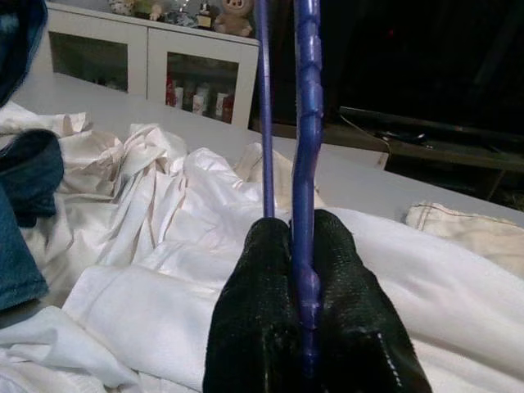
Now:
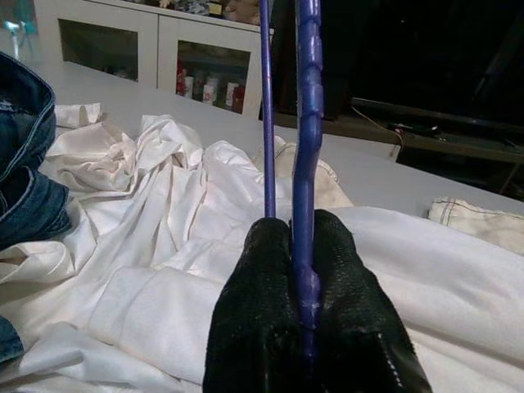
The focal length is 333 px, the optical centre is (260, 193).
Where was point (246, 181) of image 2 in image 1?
[223, 186]
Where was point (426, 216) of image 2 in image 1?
[404, 219]
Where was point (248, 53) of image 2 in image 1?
[237, 64]
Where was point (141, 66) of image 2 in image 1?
[130, 78]
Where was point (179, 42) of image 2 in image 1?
[169, 53]
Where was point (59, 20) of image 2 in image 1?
[49, 32]
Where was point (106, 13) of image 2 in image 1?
[97, 26]
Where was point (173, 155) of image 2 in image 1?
[156, 161]
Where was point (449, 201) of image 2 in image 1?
[426, 205]
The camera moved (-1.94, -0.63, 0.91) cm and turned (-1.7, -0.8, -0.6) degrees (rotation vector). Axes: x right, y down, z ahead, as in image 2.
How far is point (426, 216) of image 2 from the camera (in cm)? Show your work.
Match in image 1: (404, 219)
Lens distortion: small
With the camera's turn undone = (404, 219) rotated by (1.7, 0.8, 0.6) degrees = (409, 211)
Disparity in x = 409 - 426 = -17 px
Pixels from centre = 409 - 260 = 149 px
Depth = (focal length * move right - pixels from centre * move ahead) / disparity = (333 * (-1.94) - 149 * 0.91) / (-17) = (-646.02 - 135.59) / (-17) = -781.61 / (-17) = 46.0 cm
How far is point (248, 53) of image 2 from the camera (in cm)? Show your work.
Match in image 1: (237, 64)
Lens distortion: small
With the camera's turn undone = (237, 64) rotated by (1.7, 0.8, 0.6) degrees = (243, 52)
Disparity in x = 243 - 248 = -5 px, too small to triangulate
Estimated depth ≈ 114.0 cm
